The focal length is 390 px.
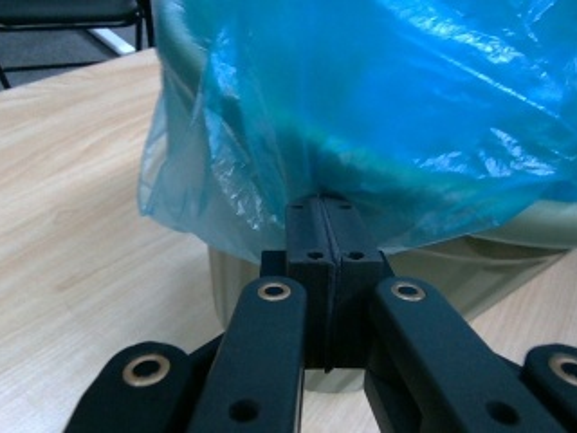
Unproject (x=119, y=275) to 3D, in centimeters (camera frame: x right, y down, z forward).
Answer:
(-12.3, 4.3, 28.2)

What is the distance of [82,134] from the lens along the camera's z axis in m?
0.375

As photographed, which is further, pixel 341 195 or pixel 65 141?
pixel 65 141

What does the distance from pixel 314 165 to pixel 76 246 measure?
253 mm

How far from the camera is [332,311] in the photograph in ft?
0.260

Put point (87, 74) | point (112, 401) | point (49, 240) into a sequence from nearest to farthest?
point (112, 401) → point (49, 240) → point (87, 74)

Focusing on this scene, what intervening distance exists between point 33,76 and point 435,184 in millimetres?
1705

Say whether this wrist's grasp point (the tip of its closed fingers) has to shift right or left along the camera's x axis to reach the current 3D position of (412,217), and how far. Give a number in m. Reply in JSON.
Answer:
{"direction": "right", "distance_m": 0.024}

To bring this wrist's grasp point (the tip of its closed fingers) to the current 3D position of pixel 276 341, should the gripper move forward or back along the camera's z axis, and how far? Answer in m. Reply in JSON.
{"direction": "back", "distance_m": 0.054}

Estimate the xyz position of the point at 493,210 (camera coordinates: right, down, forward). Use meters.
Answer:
(0.049, -0.002, 0.095)

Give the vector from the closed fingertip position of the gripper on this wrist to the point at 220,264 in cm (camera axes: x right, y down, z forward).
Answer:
(-4.6, 2.0, 10.8)

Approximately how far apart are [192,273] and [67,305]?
0.085 m

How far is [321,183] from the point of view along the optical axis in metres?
0.107

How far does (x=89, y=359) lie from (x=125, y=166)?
18.0 centimetres

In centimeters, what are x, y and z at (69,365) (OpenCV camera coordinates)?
(-13.4, 9.1, 23.6)

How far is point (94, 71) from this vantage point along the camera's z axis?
0.450 m

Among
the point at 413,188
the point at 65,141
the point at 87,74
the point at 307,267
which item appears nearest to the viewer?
the point at 307,267

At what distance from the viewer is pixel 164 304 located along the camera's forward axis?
274 mm

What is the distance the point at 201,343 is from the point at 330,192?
0.623 feet

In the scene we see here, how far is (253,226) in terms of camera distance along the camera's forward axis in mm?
125

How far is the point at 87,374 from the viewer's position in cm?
23.4

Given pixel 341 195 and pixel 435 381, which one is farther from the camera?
pixel 341 195

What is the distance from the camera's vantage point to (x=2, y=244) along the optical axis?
0.922 feet

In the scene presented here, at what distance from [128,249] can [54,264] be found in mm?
51

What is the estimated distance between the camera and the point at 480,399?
1.94 inches

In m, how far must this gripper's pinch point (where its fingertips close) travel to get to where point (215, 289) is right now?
0.154

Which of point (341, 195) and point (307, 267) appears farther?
point (341, 195)
